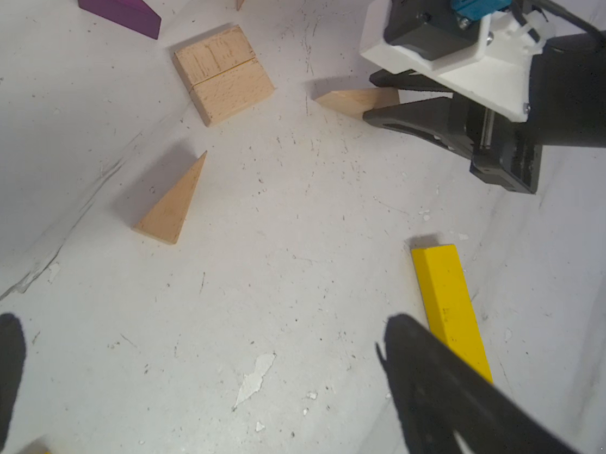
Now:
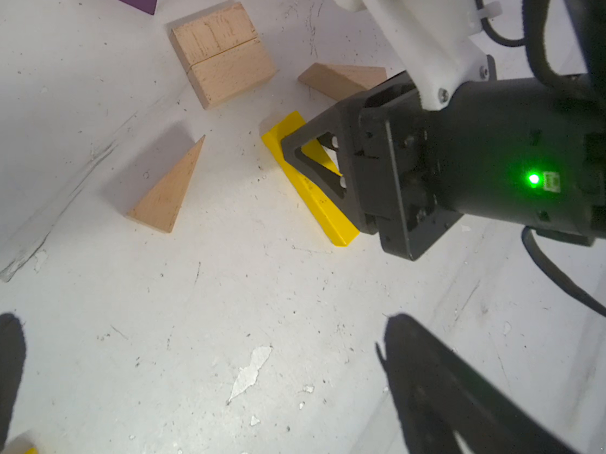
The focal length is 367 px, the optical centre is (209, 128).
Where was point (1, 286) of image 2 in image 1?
[18, 297]
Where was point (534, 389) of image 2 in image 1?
[538, 395]
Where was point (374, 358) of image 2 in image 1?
[375, 362]
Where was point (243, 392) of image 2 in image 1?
[248, 399]
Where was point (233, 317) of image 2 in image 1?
[237, 325]
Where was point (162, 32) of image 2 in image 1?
[165, 55]
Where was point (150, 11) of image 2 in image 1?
[154, 35]
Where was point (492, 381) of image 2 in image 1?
[495, 387]
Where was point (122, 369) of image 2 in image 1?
[131, 376]
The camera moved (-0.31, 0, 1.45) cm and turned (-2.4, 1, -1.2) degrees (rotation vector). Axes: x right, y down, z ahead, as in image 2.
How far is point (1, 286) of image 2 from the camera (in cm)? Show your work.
In image 1: (18, 297)
Lens distortion: small, but non-square pixels can throw off triangulation
Estimated depth: about 20.1 cm
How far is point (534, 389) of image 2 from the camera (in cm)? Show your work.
In image 1: (538, 395)
Lens distortion: small, but non-square pixels can throw off triangulation
Estimated depth: about 27.1 cm
